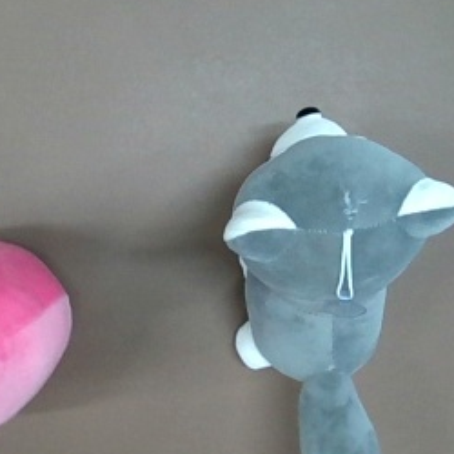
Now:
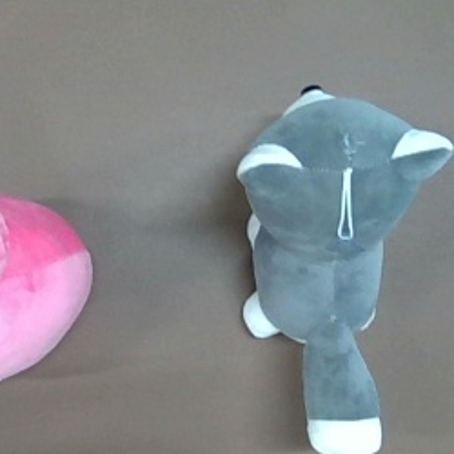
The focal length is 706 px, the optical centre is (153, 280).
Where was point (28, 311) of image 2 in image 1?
[1, 382]
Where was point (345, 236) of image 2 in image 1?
[345, 297]
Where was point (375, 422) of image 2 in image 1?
out of view
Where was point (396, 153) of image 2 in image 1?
[403, 210]
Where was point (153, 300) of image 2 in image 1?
[139, 330]
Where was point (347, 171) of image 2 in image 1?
[347, 233]
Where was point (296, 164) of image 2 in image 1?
[290, 225]
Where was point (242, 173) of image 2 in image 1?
[230, 239]
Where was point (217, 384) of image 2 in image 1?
[209, 413]
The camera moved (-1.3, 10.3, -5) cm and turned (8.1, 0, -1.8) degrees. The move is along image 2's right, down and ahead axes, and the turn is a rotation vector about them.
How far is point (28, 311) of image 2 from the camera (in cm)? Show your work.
Match in image 1: (1, 382)
Lens distortion: small
Corrected for the turn = (1, 382) rotated by (-8.1, 0, 1.8) degrees = (-9, 482)
Shift in y = 482 − 311 = 171 px
Pixels from centre = 482 − 280 = 202 px
Depth = (focal length × move down − pixels from centre × move ahead) ÷ shift = (706 × 10.3 − 202 × (-5)) ÷ 171 = (7271.8 − (-1010)) ÷ 171 = 8281.8 ÷ 171 = 48.4 cm
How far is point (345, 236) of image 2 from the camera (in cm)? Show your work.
Match in image 1: (345, 297)
Lens distortion: small
Corrected for the turn = (345, 297) rotated by (-8.1, 0, 1.8) degrees = (345, 404)
Shift in y = 404 − 236 = 168 px
Pixels from centre = 404 − 280 = 124 px
Depth = (focal length × move down − pixels from centre × move ahead) ÷ shift = (706 × 10.3 − 124 × (-5)) ÷ 168 = (7271.8 − (-620)) ÷ 168 = 7891.8 ÷ 168 = 47.0 cm
